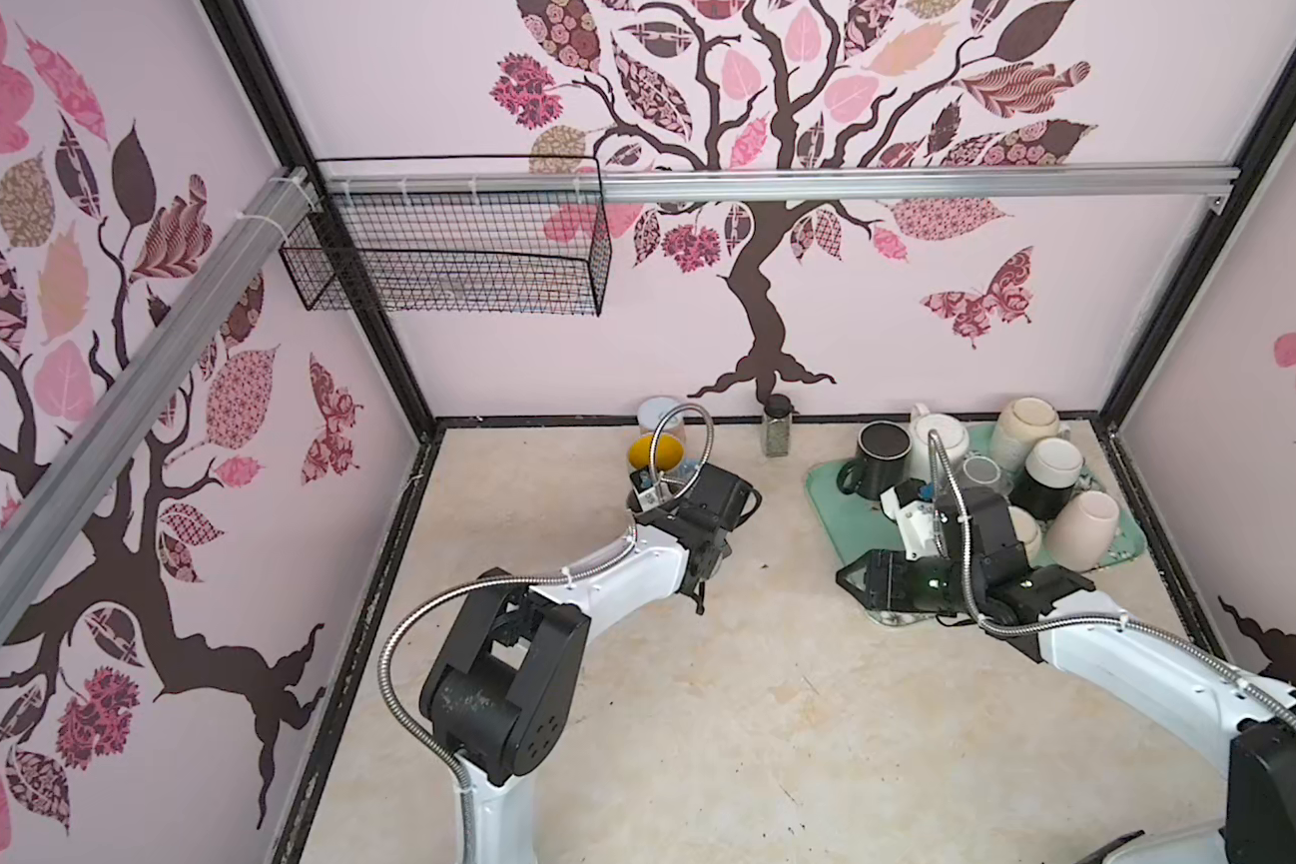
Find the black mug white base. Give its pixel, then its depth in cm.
(1052, 468), 103.4 cm
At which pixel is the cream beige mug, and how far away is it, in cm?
(1027, 420), 110.6 cm
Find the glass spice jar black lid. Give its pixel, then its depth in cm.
(778, 409), 112.9 cm
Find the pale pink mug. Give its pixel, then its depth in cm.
(1087, 530), 98.8 cm
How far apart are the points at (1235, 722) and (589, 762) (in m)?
0.672
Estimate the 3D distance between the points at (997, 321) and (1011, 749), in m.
0.655
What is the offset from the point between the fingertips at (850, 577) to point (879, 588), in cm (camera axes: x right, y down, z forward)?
1.8, 0.1, -8.7
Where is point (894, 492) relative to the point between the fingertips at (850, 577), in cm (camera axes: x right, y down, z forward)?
4.1, -10.2, -5.2
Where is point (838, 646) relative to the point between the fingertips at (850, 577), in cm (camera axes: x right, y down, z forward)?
0.0, 10.5, 10.3
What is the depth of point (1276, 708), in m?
0.463
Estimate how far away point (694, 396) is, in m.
1.239
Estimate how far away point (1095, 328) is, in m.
1.179
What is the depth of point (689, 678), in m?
0.943
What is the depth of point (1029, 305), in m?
1.141
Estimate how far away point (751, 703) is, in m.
0.918
